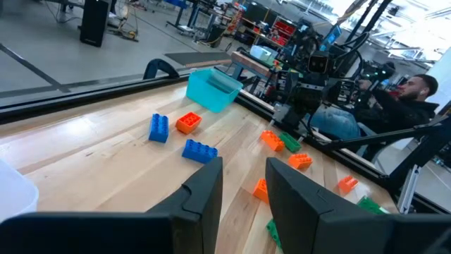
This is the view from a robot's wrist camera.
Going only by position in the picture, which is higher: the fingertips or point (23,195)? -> the fingertips
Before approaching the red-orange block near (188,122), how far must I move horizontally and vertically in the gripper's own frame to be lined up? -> 3.6 in left, then 3.8 in down
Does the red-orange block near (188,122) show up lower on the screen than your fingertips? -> no
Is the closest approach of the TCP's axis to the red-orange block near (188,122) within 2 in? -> no
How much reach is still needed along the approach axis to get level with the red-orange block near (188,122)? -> approx. 14.2 in
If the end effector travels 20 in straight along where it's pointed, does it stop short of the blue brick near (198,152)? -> no
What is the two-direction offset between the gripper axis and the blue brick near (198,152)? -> 2.5 in left, then 4.9 in down
